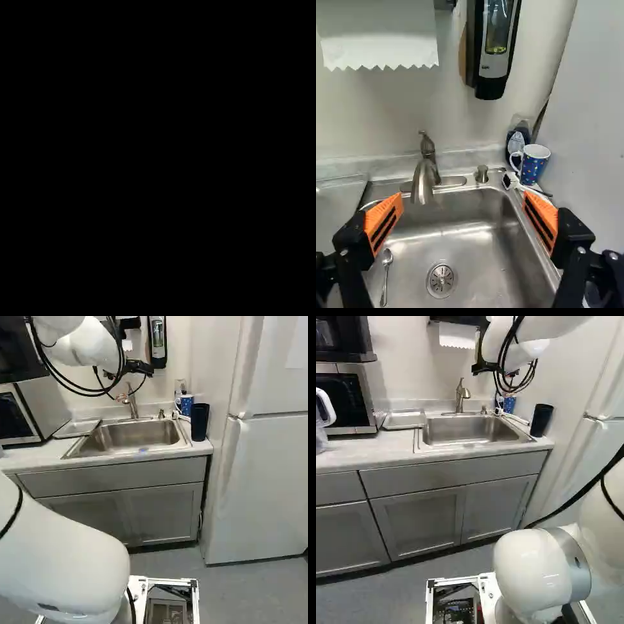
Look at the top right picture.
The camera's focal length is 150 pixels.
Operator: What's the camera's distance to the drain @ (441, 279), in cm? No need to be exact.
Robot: 52 centimeters, roughly.
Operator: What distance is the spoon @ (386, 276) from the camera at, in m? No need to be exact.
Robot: The depth is 0.51 meters.
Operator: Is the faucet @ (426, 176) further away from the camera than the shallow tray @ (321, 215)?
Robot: No.
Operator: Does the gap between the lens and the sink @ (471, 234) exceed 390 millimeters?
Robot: Yes.
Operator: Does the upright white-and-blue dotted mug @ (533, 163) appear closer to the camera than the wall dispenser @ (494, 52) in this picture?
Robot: No.
